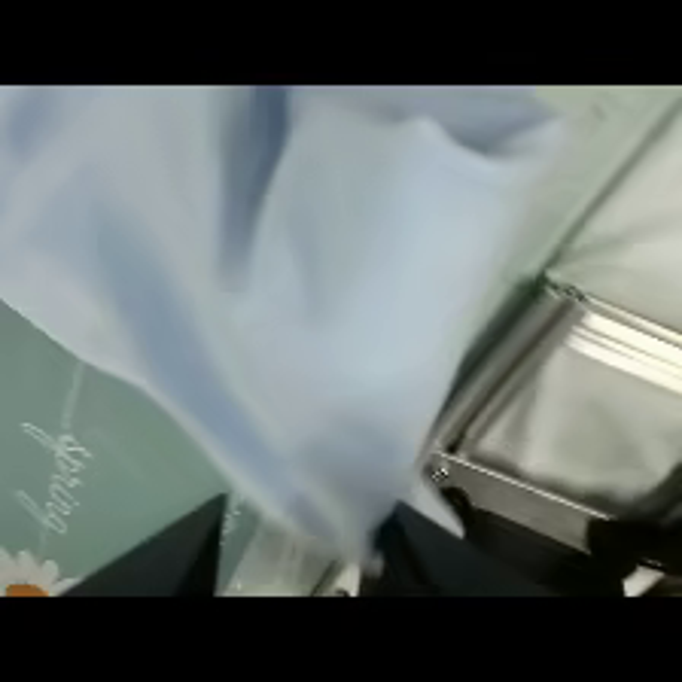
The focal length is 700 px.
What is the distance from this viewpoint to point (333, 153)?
30.9 centimetres

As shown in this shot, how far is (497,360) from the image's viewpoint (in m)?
0.36

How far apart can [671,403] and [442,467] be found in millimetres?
123

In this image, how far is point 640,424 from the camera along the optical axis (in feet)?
1.22

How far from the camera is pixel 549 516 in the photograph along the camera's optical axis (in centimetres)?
41.3

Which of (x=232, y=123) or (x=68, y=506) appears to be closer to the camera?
(x=232, y=123)

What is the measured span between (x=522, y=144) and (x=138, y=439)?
0.919ft

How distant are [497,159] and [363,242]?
0.224 feet

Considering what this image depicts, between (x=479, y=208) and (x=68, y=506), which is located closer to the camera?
(x=479, y=208)

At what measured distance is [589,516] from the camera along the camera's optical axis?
40.9 cm

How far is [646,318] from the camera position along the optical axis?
0.34 meters

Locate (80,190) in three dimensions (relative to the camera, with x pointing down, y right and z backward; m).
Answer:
(-0.093, -0.106, -0.345)

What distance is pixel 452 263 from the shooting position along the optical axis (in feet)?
1.09

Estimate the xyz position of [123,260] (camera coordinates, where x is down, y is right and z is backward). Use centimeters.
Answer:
(-6.2, -9.0, -36.4)

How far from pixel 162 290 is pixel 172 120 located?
0.09m

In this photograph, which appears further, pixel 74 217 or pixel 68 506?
pixel 68 506

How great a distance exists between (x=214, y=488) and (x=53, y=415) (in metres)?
0.11

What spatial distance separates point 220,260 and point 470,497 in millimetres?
203

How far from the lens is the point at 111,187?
13.41 inches

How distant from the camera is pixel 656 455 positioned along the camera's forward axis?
38.0cm

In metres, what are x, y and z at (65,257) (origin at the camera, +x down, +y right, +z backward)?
(-0.064, -0.122, -0.368)
